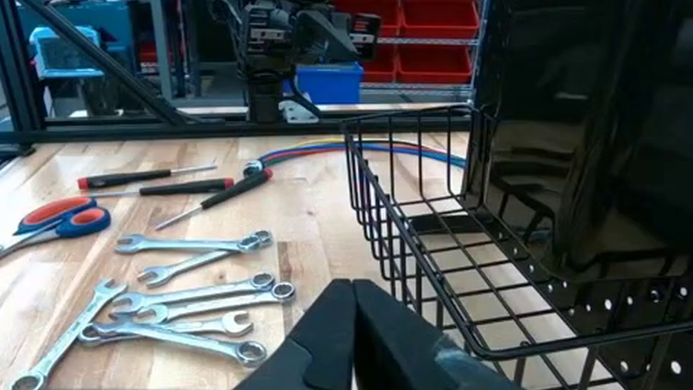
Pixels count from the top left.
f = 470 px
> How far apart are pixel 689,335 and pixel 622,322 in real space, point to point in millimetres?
43 millimetres
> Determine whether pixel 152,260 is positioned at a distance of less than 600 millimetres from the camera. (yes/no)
yes
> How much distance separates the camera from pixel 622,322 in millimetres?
281 millimetres
